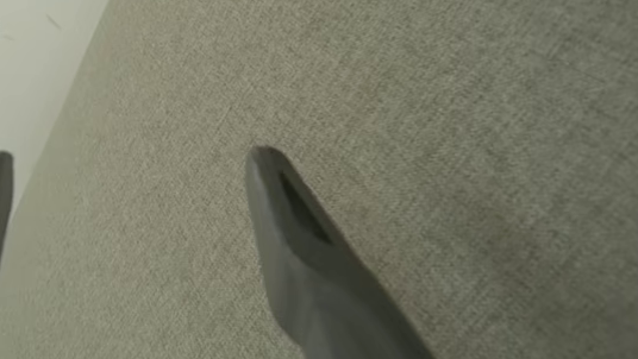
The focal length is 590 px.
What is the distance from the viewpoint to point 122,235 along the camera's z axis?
25.5cm

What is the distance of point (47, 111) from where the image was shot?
580mm

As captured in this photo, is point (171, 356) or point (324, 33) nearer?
point (324, 33)

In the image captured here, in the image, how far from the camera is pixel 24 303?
339mm

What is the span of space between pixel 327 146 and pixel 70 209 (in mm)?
198

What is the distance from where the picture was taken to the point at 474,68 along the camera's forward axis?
0.498 feet

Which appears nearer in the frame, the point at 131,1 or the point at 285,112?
the point at 285,112

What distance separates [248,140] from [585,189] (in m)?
0.103

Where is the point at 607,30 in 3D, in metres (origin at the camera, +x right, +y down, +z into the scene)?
(0.057, -0.031, 0.134)

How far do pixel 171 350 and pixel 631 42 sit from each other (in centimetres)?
16.5

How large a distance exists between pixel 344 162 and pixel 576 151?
58 mm

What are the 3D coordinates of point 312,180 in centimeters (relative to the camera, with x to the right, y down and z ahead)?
(-0.2, 0.0, 18.0)

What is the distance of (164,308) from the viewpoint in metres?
0.221

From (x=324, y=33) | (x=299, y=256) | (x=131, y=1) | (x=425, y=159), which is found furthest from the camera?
(x=131, y=1)

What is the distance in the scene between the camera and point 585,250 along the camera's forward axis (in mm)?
132

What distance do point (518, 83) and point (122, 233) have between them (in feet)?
0.581

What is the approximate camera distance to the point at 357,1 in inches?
7.08

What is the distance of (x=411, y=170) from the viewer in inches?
6.26

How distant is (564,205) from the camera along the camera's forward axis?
0.136 metres

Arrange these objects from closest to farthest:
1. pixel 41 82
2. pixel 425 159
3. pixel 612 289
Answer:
pixel 612 289 < pixel 425 159 < pixel 41 82

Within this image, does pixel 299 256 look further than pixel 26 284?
No

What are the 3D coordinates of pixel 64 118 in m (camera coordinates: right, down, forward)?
(-0.173, -0.040, 0.380)

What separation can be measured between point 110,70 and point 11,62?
285 mm
